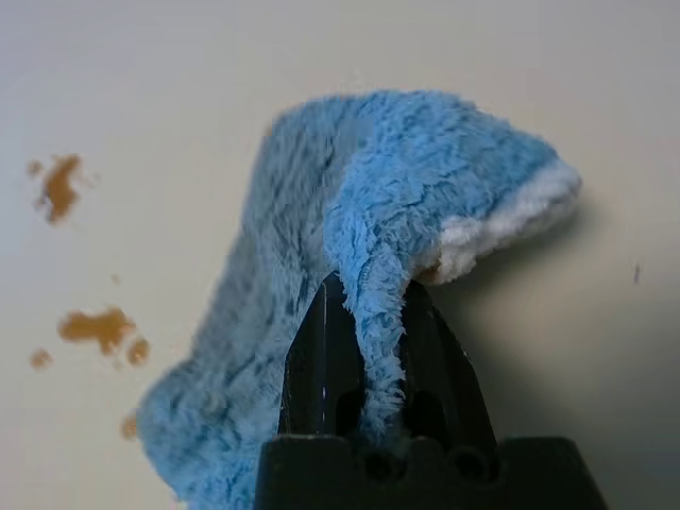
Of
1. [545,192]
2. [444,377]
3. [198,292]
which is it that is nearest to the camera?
[444,377]

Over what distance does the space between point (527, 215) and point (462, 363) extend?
5.1cm

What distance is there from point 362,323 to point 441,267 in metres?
0.04

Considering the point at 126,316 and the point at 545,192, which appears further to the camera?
the point at 126,316

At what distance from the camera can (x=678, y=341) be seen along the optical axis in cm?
11.6

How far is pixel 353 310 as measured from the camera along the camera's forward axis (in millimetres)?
96

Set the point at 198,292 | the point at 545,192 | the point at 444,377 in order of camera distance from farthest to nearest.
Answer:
the point at 198,292 → the point at 545,192 → the point at 444,377

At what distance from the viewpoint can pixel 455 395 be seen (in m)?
0.08

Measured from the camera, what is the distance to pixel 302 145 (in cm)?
13.9

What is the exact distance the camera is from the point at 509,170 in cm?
11.5

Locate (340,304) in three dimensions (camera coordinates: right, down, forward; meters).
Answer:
(0.001, 0.012, 0.100)

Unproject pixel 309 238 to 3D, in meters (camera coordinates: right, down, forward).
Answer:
(-0.008, -0.005, 0.135)

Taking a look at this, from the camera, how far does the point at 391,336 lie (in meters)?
0.09

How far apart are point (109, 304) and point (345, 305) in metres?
0.15

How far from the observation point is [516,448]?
6.3 centimetres

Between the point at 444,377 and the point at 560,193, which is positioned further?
the point at 560,193

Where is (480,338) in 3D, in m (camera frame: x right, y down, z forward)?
(0.048, 0.027, 0.136)

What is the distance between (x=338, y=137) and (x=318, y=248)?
0.04 m

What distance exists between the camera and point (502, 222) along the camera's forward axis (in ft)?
0.37

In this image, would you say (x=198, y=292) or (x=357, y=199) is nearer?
(x=357, y=199)

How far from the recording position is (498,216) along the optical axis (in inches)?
4.46
